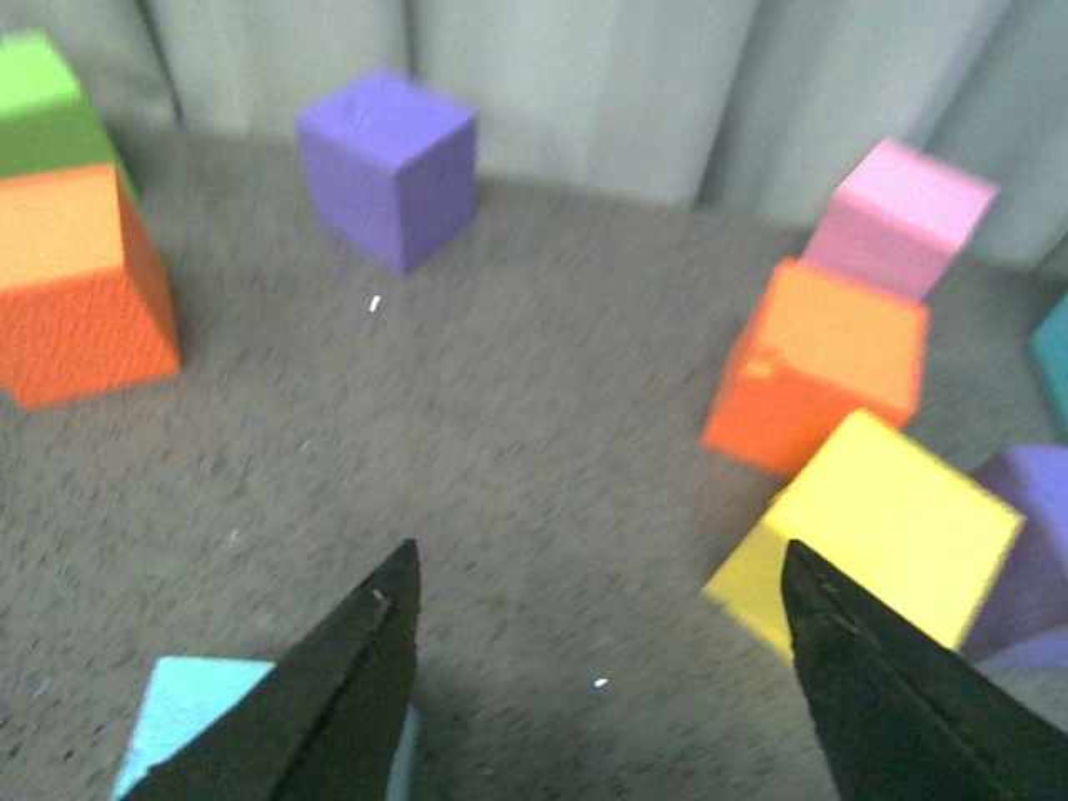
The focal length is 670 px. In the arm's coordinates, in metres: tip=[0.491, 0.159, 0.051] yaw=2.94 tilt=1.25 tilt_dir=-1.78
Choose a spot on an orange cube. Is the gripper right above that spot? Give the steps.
Orange cube: at (87, 316)
Spot straight below the gripper: (537, 785)
Gap right in the picture: about -0.180 m
Gap up in the picture: about 0.146 m
Picture right, in the arm's axes = (cos(yaw), sin(yaw)) = (cos(2.94), sin(2.94)) = (-0.980, 0.200)
Picture up, in the arm's axes = (-sin(yaw), cos(yaw)) = (-0.200, -0.980)
Move = gap right * picture right + gap up * picture up = -0.180 * (-0.980, 0.200) + 0.146 * (-0.200, -0.980) = (0.147, -0.179) m
Target = tip + move = (0.491, 0.159) + (0.147, -0.179) = (0.638, -0.020) m
Distance to move = sqrt(0.147^2 + (-0.179)^2) = 0.232 m
Lined up (within 0.02 m)? 0.232 >= 0.02, so no
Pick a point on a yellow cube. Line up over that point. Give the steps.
Yellow cube: at (903, 521)
Spot straight below the gripper: (537, 785)
Gap right in the picture: about 0.111 m
Gap up in the picture: about 0.061 m
Picture right, in the arm's axes = (cos(yaw), sin(yaw)) = (cos(2.94), sin(2.94)) = (-0.980, 0.200)
Picture up, in the arm's axes = (-sin(yaw), cos(yaw)) = (-0.200, -0.980)
Move = gap right * picture right + gap up * picture up = 0.111 * (-0.980, 0.200) + 0.061 * (-0.200, -0.980) = (-0.121, -0.038) m
Target = tip + move = (0.491, 0.159) + (-0.121, -0.038) = (0.370, 0.121) m
Distance to move = sqrt((-0.121)^2 + (-0.038)^2) = 0.127 m
Lined up before moving (within 0.02 m)? 0.127 >= 0.02, so no
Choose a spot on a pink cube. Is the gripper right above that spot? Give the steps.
Pink cube: at (906, 209)
Spot straight below the gripper: (537, 785)
Gap right in the picture: about 0.172 m
Gap up in the picture: about 0.233 m
Picture right, in the arm's axes = (cos(yaw), sin(yaw)) = (cos(2.94), sin(2.94)) = (-0.980, 0.200)
Picture up, in the arm's axes = (-sin(yaw), cos(yaw)) = (-0.200, -0.980)
Move = gap right * picture right + gap up * picture up = 0.172 * (-0.980, 0.200) + 0.233 * (-0.200, -0.980) = (-0.215, -0.194) m
Target = tip + move = (0.491, 0.159) + (-0.215, -0.194) = (0.276, -0.035) m
Distance to move = sqrt((-0.215)^2 + (-0.194)^2) = 0.290 m
Lined up (within 0.02 m)? 0.290 >= 0.02, so no
